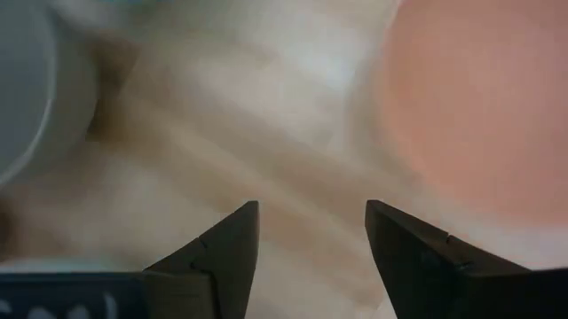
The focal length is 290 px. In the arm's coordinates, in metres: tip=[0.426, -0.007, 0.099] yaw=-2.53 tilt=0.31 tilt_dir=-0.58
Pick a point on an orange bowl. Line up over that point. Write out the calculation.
Orange bowl: at (484, 106)
Going straight down, the gripper lands at: (316, 175)
Error right in the image ≈ 0.120 m
Error up in the image ≈ 0.051 m
Image right, in the arm's axes = (cos(yaw), sin(yaw)) = (cos(-2.53), sin(-2.53)) = (-0.819, -0.574)
Image up, in the arm's axes = (-sin(yaw), cos(yaw)) = (0.574, -0.819)
Move = error right × image right + error up × image up = 0.120 × (-0.819, -0.574) + 0.051 × (0.574, -0.819) = (-0.069, -0.111) m
New position = tip + move = (0.426, -0.007) + (-0.069, -0.111) = (0.357, -0.118) m
Length of the move = √((-0.069)² + (-0.111)²) = 0.131 m
Lined up to begin with (within 0.02 m)? 0.131 ≥ 0.02, so no
